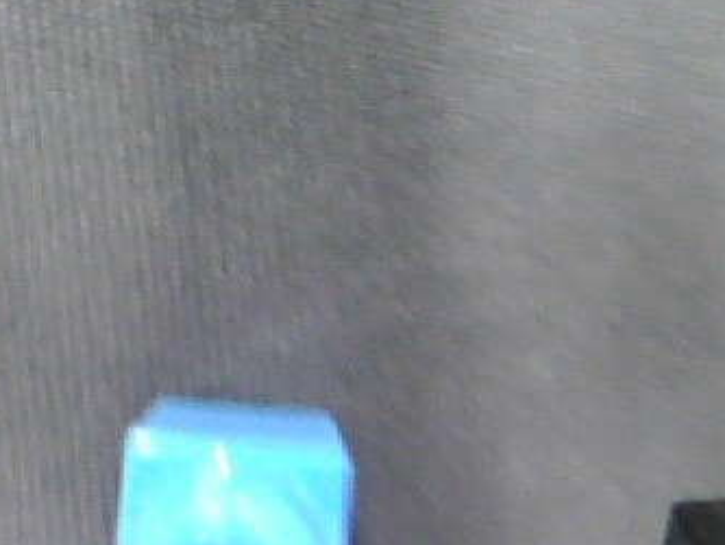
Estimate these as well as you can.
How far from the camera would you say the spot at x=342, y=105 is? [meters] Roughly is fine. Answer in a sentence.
The range from the camera to the spot at x=342, y=105 is 0.20 m.
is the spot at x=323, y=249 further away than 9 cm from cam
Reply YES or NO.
YES
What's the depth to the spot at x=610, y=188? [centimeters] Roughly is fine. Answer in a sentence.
From the lens, the spot at x=610, y=188 is about 21 cm away.
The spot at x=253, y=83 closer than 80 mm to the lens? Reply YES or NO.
NO
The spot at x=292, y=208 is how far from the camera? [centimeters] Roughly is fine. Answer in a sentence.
The camera is separated from the spot at x=292, y=208 by 20 cm.
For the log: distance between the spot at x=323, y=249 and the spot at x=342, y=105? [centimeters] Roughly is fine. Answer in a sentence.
The vector from the spot at x=323, y=249 to the spot at x=342, y=105 has a length of 3 cm.
